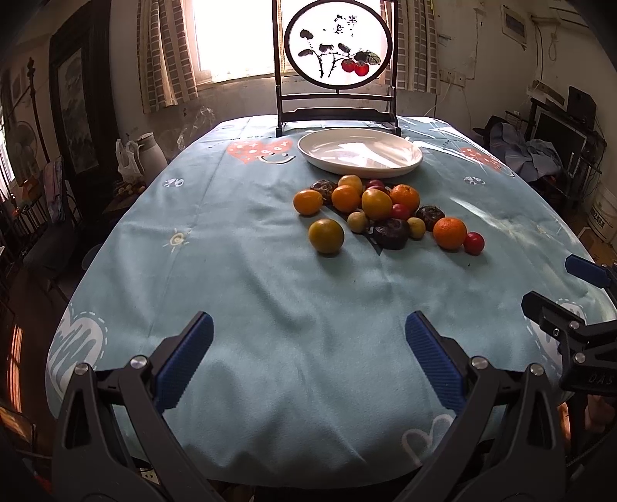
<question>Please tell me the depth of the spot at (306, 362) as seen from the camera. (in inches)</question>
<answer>6.7</answer>
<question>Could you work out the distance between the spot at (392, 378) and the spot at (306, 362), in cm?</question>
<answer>6.9</answer>
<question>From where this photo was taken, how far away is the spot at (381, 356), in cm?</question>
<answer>17.1</answer>
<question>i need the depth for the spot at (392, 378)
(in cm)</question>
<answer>15.3</answer>
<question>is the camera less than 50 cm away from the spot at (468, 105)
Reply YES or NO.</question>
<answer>NO</answer>
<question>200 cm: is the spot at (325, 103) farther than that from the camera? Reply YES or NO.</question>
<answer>NO</answer>
